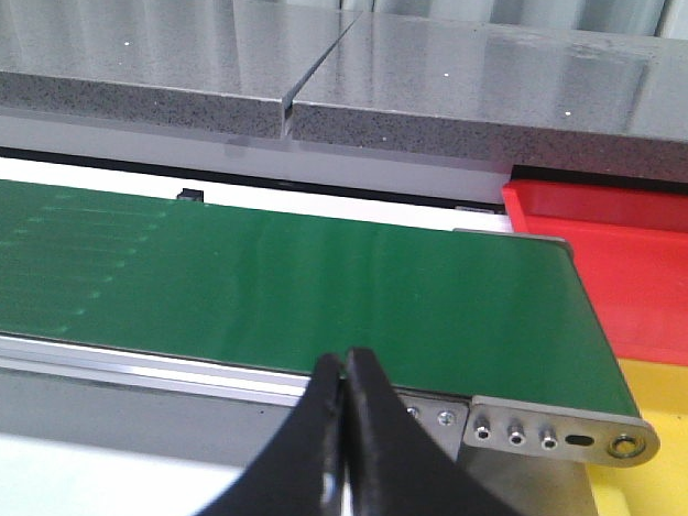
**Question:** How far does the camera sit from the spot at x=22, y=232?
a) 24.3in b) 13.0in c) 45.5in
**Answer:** b

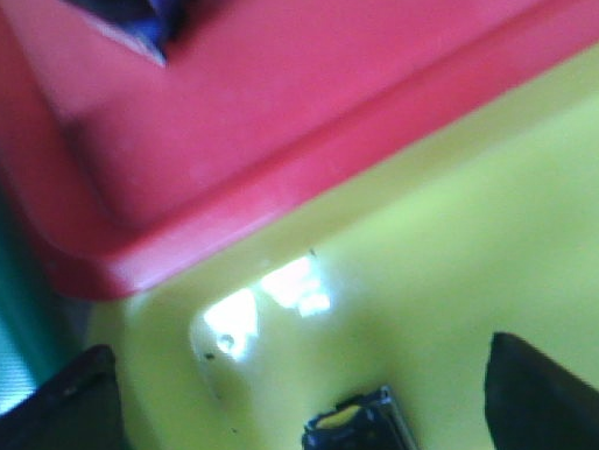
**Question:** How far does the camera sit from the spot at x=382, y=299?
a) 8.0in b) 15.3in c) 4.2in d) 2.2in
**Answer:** a

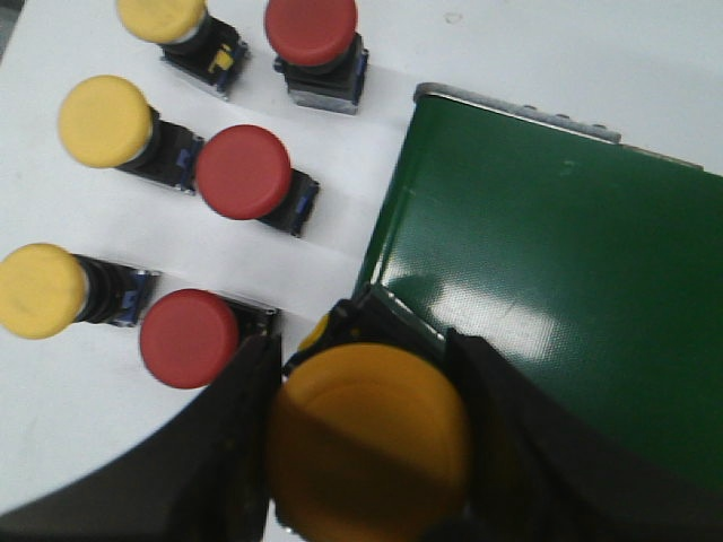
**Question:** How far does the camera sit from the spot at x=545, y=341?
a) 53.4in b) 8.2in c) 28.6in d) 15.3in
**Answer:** b

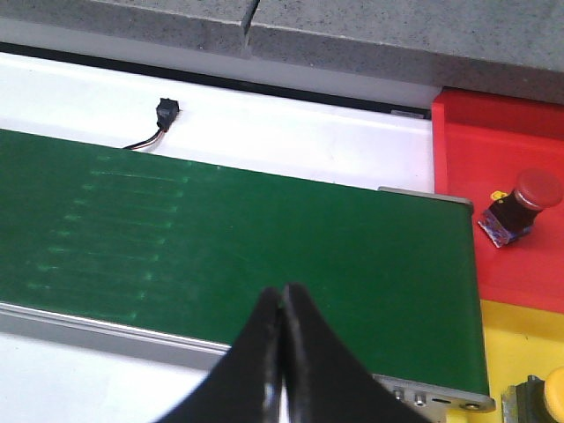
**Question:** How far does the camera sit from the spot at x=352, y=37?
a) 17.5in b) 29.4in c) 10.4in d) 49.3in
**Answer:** a

